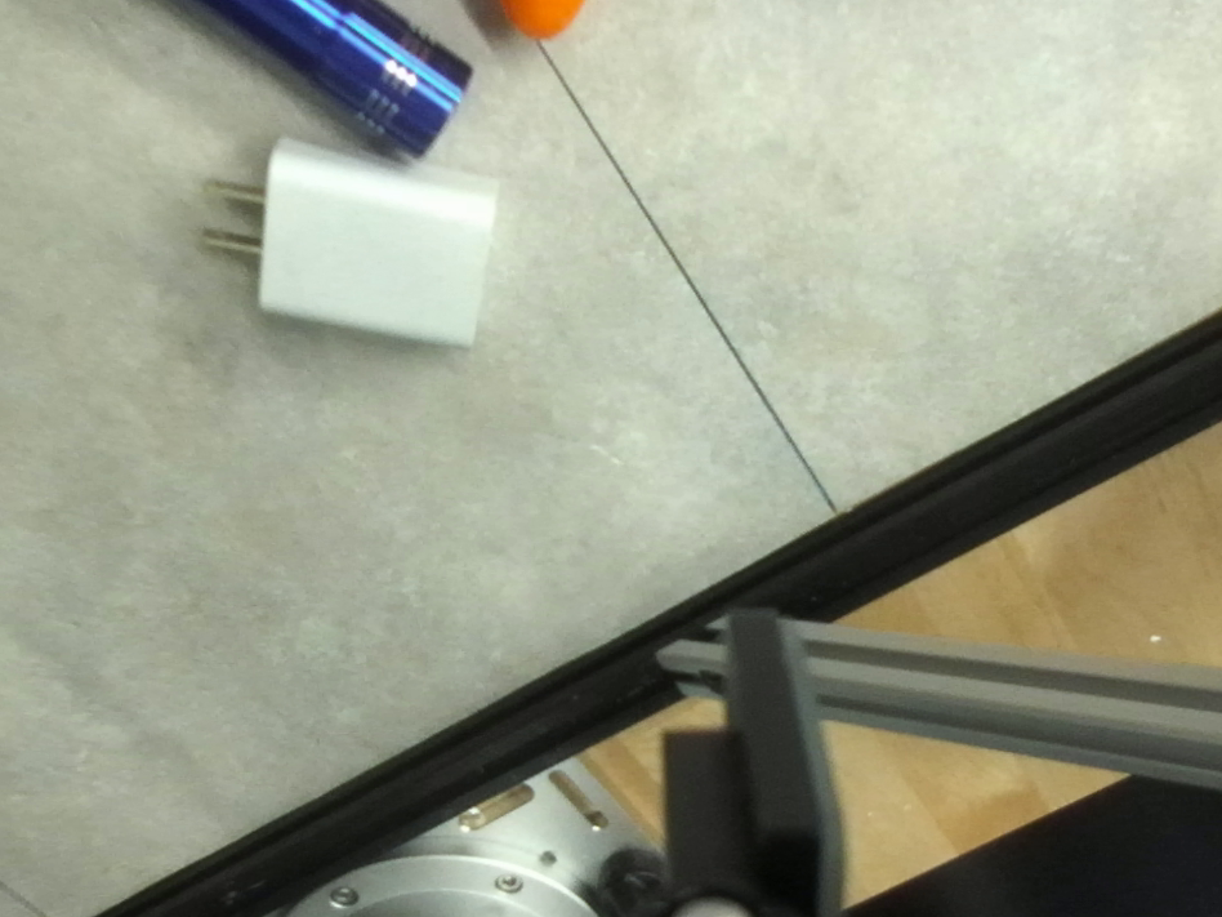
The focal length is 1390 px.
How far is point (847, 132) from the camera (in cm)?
34.3
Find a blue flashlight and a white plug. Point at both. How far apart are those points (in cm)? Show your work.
Blue flashlight: at (343, 58), depth ~ 30.6 cm
White plug: at (377, 227), depth ~ 32.2 cm
Difference in the image plane ~ 3.3 cm
Depth difference = 32.2 - 30.6 = 1.6 cm
Total distance = sqrt(difference in the image plane**2 + depth difference**2) = sqrt(3.3**2 + 1.6**2) = 3.7 cm
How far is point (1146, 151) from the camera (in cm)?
35.1
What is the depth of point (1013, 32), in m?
0.332
